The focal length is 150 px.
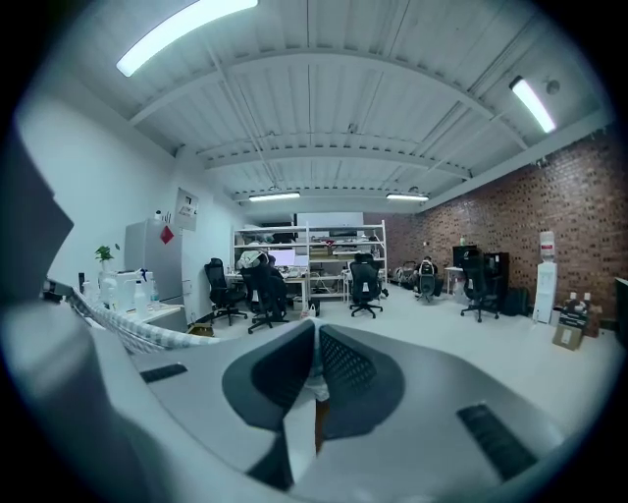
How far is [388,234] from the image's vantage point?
20.607 ft

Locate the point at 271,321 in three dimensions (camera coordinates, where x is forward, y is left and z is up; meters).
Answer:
(2.145, 0.717, -1.140)

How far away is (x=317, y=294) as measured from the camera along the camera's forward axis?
3.500m

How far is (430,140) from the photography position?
1.675 metres

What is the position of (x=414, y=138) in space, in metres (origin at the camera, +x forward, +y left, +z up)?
(1.695, -1.528, 1.746)

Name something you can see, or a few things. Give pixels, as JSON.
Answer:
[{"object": "cloth", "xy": [128, 337]}]

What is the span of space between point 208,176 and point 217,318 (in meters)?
2.653

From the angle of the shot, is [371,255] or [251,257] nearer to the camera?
[251,257]

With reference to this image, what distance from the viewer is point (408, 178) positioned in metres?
2.926

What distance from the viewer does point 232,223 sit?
351.2 centimetres

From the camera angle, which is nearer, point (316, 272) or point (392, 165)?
point (392, 165)

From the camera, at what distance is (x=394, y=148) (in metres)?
2.038

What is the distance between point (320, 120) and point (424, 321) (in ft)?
11.088

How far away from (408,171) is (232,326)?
4529 mm

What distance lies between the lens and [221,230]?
9.931 feet

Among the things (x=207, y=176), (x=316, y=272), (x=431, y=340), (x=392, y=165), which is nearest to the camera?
(x=431, y=340)

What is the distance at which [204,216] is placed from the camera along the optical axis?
87.45 inches

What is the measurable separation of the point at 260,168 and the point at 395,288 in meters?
4.884
